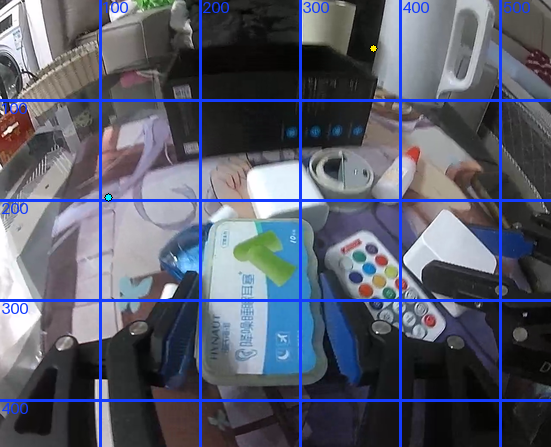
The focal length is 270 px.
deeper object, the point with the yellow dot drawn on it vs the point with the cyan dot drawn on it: the point with the yellow dot drawn on it
